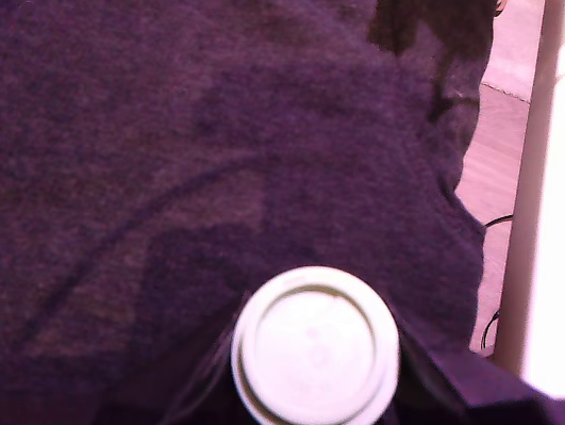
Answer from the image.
14 cm: is the surface at x=472, y=392 farther than that from the camera?

No

Distance to the surface at x=126, y=315 exceeds distance to the surface at x=258, y=353 by how much in centimetres? Use a full sentence.

The difference in camera distance, the surface at x=126, y=315 minus the surface at x=258, y=353, is 4.0 cm.

Estimate the distance between the camera and the surface at x=401, y=126. In centimetres, please. Use a full sentence.

The distance from the camera to the surface at x=401, y=126 comes out to 17.8 cm.

In this picture, how far from the camera is the surface at x=402, y=239 in centimetres? Use a full sentence.

Relative to the camera, the surface at x=402, y=239 sits at a depth of 15.7 cm.

